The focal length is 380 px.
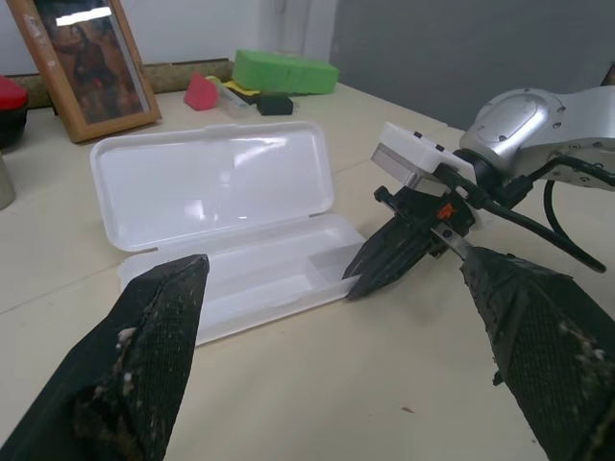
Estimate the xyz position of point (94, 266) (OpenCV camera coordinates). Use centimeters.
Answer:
(-17.4, 2.8, 30.7)

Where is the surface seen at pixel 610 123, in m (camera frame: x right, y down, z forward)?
(0.184, -0.066, 0.227)

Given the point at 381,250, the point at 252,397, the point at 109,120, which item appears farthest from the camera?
the point at 109,120

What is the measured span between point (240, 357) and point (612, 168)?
0.868ft

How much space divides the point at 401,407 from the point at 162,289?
0.200 meters

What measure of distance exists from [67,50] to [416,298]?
19.74 inches

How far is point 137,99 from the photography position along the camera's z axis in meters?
0.537

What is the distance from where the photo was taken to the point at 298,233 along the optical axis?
1.182ft

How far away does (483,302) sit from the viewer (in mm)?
90

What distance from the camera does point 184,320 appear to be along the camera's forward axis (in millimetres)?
83

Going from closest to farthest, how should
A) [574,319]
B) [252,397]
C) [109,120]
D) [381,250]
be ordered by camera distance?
[574,319], [252,397], [381,250], [109,120]

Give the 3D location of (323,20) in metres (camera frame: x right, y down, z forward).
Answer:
(0.040, -0.538, 0.952)

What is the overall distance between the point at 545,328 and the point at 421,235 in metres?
0.207

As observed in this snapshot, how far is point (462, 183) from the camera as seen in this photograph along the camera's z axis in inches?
9.05

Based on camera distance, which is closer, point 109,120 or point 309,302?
point 309,302

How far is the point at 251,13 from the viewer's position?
31.77 inches

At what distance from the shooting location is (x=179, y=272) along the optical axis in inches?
3.27

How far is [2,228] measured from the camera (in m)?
0.338

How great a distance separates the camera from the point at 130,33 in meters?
0.508

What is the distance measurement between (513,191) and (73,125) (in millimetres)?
500

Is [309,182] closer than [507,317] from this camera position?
No

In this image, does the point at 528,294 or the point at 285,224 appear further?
the point at 285,224

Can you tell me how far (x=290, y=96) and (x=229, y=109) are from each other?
0.533 feet
